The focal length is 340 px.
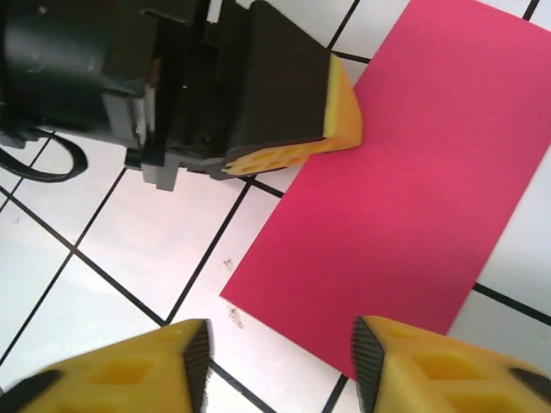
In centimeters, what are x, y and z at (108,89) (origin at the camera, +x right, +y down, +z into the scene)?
(-4.0, -2.9, 8.0)

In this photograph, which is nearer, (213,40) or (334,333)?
(213,40)

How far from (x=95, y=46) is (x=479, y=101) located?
0.161m

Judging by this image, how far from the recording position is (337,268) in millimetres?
150

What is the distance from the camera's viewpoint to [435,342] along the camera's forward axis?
7.2cm

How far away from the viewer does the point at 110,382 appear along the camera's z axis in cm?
7.0

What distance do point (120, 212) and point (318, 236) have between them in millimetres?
156

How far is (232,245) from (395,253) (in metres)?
0.094

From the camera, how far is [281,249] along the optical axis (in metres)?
0.151

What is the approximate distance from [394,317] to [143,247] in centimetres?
16.0

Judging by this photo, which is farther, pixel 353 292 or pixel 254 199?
pixel 254 199

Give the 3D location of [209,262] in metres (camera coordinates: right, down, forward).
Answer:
(-0.039, 0.032, 0.203)

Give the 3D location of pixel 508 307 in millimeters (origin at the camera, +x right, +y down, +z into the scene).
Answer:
(102, 43, 147)

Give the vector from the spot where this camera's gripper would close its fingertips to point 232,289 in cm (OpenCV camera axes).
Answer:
(-2.1, 0.0, 5.6)

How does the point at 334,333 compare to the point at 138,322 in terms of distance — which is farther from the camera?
the point at 138,322

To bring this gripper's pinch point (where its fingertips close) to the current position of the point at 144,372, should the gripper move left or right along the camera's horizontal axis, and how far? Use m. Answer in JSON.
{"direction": "left", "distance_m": 0.028}

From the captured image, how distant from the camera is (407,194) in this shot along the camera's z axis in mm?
155

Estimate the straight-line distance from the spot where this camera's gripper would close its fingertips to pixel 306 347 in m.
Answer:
0.060

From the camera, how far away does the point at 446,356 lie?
7.0 cm

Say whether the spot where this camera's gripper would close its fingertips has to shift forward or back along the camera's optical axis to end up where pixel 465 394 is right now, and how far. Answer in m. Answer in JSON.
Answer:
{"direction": "back", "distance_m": 0.036}

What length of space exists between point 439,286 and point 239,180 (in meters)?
0.127

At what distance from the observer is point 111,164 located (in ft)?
0.846

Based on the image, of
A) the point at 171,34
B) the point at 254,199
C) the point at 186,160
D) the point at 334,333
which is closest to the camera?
the point at 171,34

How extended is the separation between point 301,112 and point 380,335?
8.2cm

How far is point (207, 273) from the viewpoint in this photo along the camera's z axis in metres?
0.202

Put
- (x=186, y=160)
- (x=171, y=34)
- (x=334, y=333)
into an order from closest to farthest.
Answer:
1. (x=171, y=34)
2. (x=186, y=160)
3. (x=334, y=333)

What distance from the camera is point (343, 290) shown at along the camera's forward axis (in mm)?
149
